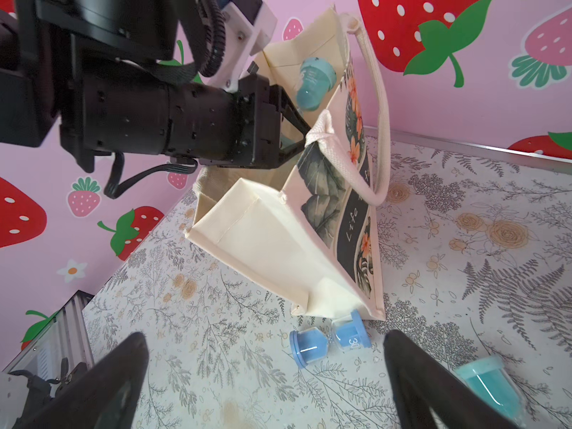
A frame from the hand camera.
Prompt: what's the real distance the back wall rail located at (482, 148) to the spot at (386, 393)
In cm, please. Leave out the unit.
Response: 38.8

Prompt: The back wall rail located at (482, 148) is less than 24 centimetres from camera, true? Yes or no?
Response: no

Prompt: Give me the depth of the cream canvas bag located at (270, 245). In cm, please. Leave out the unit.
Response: 25.5

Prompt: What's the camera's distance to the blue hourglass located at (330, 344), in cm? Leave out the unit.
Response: 34.9

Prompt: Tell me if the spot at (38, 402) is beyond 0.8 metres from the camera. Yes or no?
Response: no

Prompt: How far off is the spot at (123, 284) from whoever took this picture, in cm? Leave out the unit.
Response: 56.7

